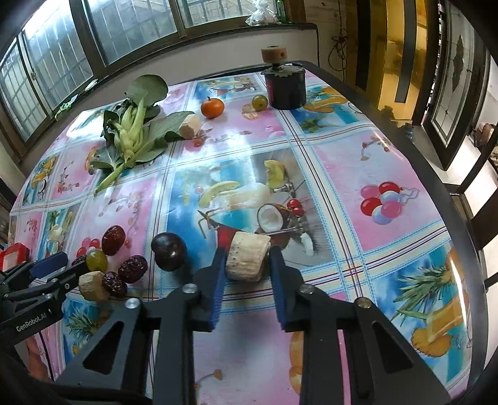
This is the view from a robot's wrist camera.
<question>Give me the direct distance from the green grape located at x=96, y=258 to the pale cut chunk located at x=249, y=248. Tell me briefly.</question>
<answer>Around 13 cm.</answer>
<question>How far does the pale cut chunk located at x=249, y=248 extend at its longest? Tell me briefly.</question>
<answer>It measures roughly 3 cm.</answer>
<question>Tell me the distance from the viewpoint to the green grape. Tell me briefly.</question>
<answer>I'd estimate 12 cm.</answer>
